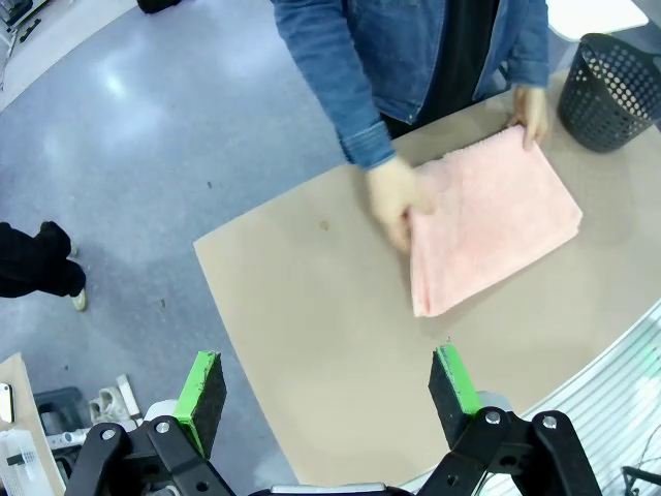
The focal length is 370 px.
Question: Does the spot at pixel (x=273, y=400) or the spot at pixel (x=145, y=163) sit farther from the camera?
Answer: The spot at pixel (x=145, y=163), by depth.

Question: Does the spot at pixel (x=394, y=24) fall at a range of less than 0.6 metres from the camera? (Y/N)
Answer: Y

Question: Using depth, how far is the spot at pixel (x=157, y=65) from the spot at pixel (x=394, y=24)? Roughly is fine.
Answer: About 2.2 metres apart.

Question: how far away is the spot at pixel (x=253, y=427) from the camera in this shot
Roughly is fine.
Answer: The camera is 1.5 metres from the spot at pixel (x=253, y=427).

